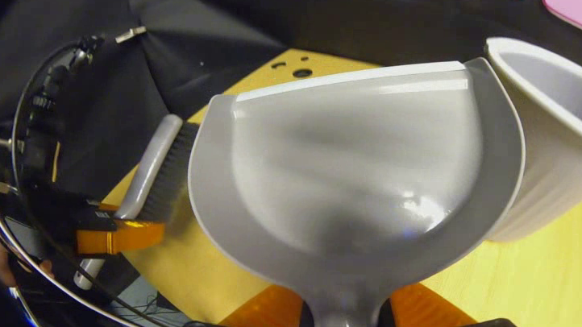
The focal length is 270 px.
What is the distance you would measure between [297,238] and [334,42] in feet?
2.04

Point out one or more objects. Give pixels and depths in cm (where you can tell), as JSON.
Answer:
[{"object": "white ribbed garbage bin", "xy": [567, 126]}, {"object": "broom", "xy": [150, 171]}, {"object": "grey dustpan", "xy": [357, 165], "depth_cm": 15.9}]

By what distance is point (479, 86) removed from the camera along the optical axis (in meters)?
0.13

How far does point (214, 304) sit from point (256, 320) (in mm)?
270

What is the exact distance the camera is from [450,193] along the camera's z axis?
5.05 inches

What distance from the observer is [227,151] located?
0.19m

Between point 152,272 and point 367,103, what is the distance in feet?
1.38

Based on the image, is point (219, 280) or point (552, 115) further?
point (219, 280)

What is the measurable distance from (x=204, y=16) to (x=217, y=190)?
81.7cm

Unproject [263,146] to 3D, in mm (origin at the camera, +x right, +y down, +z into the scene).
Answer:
(-20, -13, 185)

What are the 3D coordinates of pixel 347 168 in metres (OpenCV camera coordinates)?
(0.035, 0.004, 0.161)

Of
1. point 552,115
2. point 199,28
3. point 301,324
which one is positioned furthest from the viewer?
point 199,28

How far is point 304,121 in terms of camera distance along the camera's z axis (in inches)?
6.91

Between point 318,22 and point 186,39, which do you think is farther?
point 186,39

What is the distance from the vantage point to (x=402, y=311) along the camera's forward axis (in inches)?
3.23

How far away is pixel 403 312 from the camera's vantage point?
8.1 cm

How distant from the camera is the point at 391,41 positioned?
0.51 metres

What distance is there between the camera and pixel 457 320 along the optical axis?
66 millimetres
